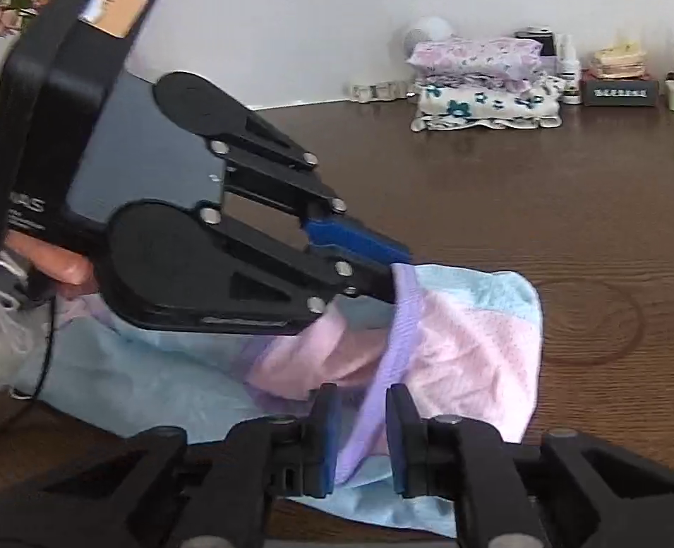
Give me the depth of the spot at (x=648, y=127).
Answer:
504 mm
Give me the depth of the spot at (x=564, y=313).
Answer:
261 mm
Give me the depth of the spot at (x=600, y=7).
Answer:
621 mm
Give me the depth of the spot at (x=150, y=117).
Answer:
199 mm
